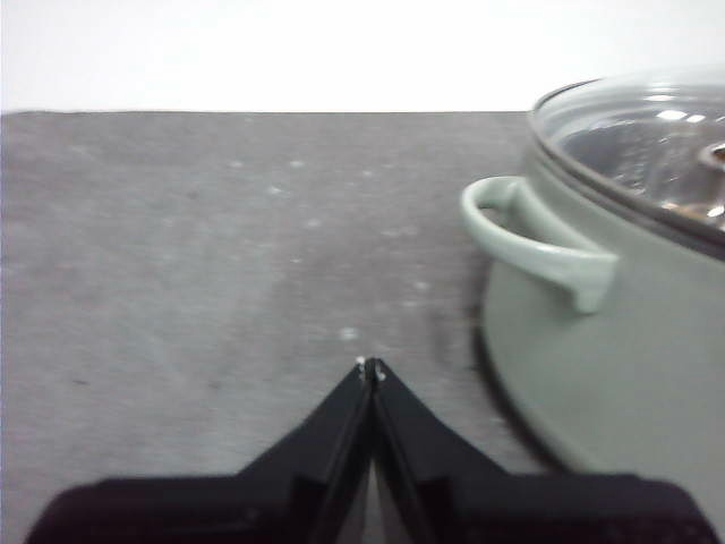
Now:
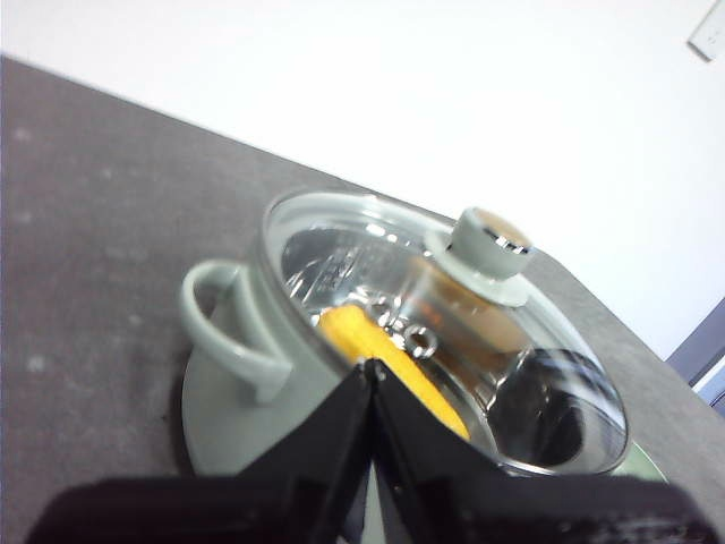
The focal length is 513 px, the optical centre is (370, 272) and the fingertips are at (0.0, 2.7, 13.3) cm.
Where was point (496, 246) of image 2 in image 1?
out of view
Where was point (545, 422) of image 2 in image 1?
out of view
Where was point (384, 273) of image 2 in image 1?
[694, 171]
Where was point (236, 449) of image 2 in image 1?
[564, 375]
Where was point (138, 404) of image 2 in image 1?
[444, 358]
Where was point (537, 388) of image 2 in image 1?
out of view
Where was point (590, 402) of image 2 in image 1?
out of view
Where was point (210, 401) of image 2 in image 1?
[521, 325]
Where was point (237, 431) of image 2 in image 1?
[561, 351]
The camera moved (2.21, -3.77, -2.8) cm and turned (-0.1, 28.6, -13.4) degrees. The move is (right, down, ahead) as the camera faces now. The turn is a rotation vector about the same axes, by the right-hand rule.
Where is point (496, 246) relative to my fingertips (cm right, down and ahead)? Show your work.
In image 1: out of view, so can't triangulate
Depth by eye ~ 27.2 cm
Right of the camera = (x - centre x) * depth / focal length = (496 - 370) * 27.2 / 513 = 6.7 cm
Down from the camera = (y - centre y) * depth / focal length = (246 - 272) * 27.2 / 513 = -1.4 cm
From the fingertips = (right, down, depth) - fingertips = (6.7, -1.4, 27.2) - (0.0, 2.7, 13.3) = (6.7, -4.1, 13.9) cm
Between the fingers? no
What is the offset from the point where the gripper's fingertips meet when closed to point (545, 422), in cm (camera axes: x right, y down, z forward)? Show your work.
In image 1: out of view, so can't triangulate
Depth by eye ~ 34.5 cm
Right of the camera = (x - centre x) * depth / focal length = (545 - 370) * 34.5 / 513 = 11.8 cm
Down from the camera = (y - centre y) * depth / focal length = (422 - 272) * 34.5 / 513 = 10.1 cm
From the fingertips = (right, down, depth) - fingertips = (11.8, 10.1, 34.5) - (0.0, 2.7, 13.3) = (11.8, 7.4, 21.2) cm
Between the fingers? no
